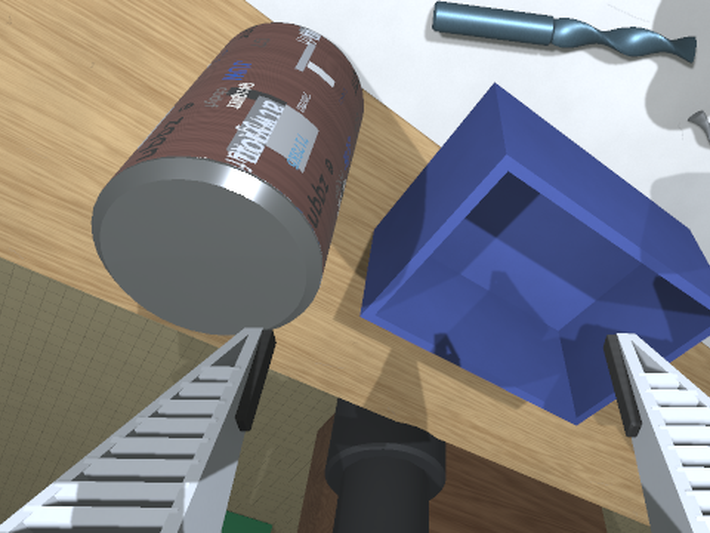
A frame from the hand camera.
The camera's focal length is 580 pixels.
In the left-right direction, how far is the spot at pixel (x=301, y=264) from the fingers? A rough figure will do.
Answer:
41 mm left
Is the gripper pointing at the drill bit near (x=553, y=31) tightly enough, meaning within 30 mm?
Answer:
no
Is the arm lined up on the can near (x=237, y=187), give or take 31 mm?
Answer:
no
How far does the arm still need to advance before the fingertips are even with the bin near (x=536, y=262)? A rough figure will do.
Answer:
155 mm
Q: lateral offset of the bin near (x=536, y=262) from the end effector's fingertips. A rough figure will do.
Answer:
51 mm right
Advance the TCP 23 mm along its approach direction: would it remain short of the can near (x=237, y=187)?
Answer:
yes
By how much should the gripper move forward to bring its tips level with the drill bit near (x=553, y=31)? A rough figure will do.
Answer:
152 mm
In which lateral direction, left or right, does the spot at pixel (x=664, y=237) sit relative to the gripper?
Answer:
right
